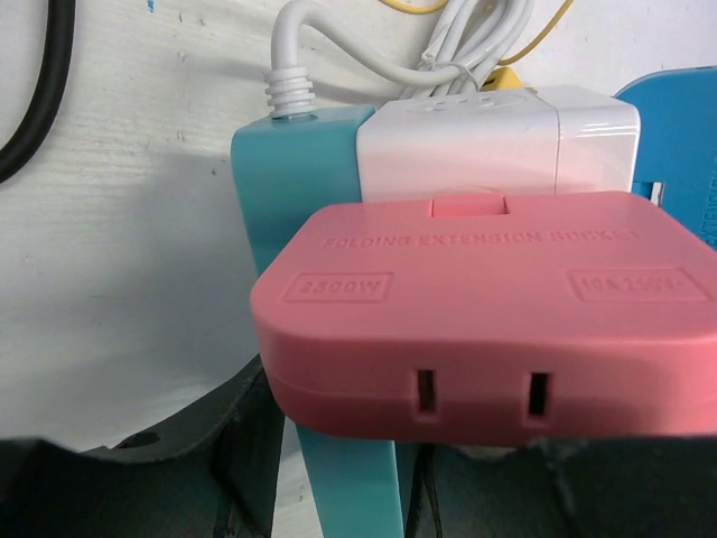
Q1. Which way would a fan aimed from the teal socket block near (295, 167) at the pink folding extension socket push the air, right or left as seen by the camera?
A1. right

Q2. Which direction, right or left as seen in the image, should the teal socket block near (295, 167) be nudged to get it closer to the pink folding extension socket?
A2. right

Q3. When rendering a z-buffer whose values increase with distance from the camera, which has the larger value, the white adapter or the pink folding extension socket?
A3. the white adapter

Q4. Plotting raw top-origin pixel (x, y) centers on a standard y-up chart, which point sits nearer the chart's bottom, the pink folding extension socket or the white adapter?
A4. the white adapter

